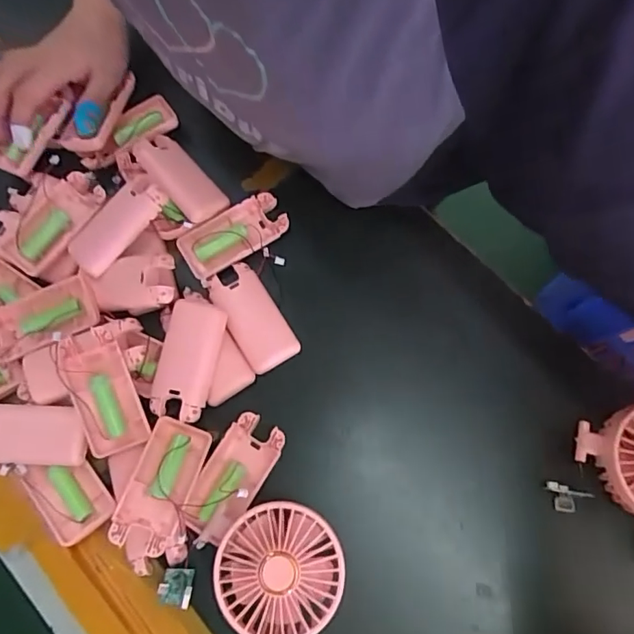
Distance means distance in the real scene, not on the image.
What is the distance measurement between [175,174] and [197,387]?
187mm

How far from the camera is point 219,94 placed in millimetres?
376

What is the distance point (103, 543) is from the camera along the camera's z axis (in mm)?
397

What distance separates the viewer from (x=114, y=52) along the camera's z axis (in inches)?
17.97

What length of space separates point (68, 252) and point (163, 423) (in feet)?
0.551

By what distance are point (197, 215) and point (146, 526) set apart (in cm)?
25.1

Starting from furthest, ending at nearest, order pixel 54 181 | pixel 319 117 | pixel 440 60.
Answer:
pixel 54 181 → pixel 319 117 → pixel 440 60

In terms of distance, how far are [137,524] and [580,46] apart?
0.384 metres

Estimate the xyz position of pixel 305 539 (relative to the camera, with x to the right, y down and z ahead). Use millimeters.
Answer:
(-8, 155, 356)

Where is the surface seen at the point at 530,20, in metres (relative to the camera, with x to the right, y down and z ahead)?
(0.085, -0.117, 0.202)

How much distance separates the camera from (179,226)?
0.443 metres

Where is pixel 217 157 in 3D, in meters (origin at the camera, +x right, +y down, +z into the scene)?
(-0.094, -0.150, 0.481)

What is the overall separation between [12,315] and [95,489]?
157mm

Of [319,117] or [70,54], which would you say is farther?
[70,54]

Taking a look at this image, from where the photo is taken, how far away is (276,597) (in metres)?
0.345

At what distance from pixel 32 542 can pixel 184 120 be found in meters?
0.377

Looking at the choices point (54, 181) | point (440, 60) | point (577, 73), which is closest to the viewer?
point (577, 73)

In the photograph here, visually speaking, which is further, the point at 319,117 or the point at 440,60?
the point at 319,117

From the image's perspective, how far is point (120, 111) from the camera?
46.8 centimetres

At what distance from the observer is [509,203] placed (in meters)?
0.346

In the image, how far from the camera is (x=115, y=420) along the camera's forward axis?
39.1 cm

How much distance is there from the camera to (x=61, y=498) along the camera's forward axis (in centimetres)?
38.7

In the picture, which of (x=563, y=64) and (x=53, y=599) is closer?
(x=563, y=64)
